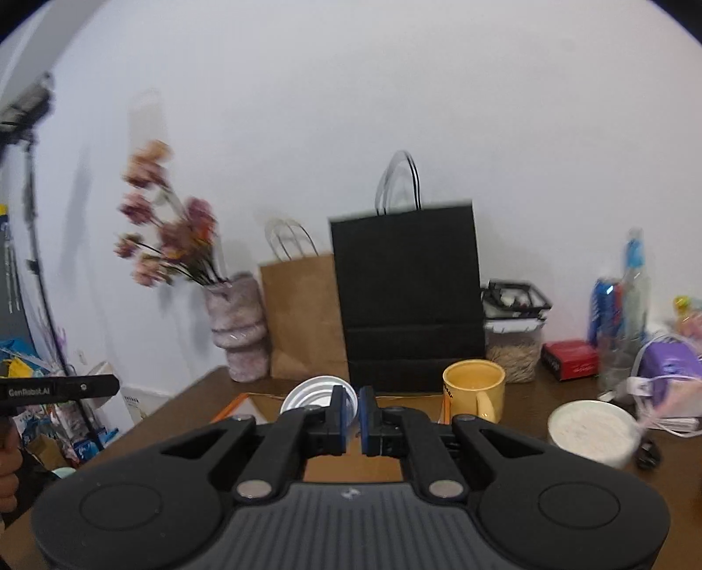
| point (126, 115)/point (445, 182) closer to camera | point (445, 182) |
| point (107, 457) depth (from camera) (metres) | 0.459 |
| lens-to-point (632, 306) distance (metres) | 0.458 |
| point (339, 290) range from camera (metres) | 0.592 |
